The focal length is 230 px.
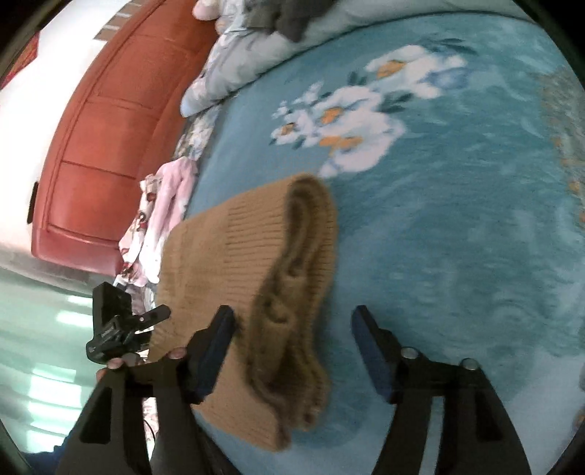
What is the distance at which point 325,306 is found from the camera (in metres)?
0.15

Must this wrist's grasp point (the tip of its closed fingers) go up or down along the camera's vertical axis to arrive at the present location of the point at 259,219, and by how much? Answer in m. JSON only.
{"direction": "up", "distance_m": 0.056}

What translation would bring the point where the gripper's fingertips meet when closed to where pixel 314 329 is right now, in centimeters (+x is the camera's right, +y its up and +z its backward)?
(1.6, -2.0, -1.9)

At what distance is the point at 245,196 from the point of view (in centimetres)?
16.5

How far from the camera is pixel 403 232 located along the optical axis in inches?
4.58

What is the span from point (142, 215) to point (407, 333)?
1.711 ft

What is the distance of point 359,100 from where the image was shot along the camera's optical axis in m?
0.15

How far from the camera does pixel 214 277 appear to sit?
6.72 inches

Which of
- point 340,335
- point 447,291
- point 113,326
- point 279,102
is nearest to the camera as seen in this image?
point 447,291

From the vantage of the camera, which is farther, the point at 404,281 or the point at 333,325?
the point at 333,325

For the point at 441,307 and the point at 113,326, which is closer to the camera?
the point at 441,307

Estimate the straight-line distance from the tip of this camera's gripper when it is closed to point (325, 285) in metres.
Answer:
0.03

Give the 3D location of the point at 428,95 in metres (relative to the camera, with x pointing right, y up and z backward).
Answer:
(0.097, 0.108, -0.106)

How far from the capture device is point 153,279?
1.488 ft

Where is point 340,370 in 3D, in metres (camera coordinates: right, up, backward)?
(0.032, -0.078, -0.126)

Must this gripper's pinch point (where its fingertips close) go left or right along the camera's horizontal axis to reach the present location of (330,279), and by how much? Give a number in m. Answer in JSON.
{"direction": "right", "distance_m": 0.026}

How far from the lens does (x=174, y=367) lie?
6.5cm

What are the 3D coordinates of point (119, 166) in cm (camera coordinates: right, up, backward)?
(-67.3, 32.4, -64.2)

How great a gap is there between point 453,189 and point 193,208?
42.0 cm

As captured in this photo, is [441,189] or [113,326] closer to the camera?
[441,189]

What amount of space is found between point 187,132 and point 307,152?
66.8 cm

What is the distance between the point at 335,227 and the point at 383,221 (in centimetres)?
3.5

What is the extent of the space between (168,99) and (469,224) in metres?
1.03

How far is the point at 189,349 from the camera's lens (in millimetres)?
79

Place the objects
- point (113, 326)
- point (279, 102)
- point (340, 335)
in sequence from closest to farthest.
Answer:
1. point (340, 335)
2. point (113, 326)
3. point (279, 102)

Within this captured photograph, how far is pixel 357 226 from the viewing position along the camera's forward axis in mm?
142

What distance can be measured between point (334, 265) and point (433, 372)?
0.317ft
